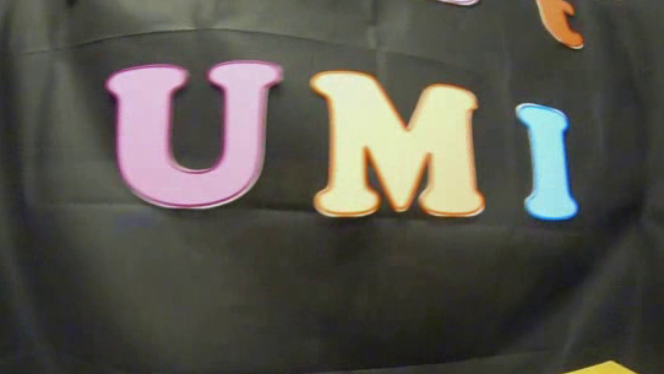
line length the surface at (566, 276) to the surface at (324, 185): 58.8 cm
the surface at (324, 185) distance to camera: 63.5 cm
nearest to cam (the surface at (200, 128)|the surface at (555, 231)): the surface at (200, 128)
the surface at (381, 220) to the surface at (157, 45) straight line: 53.4 cm
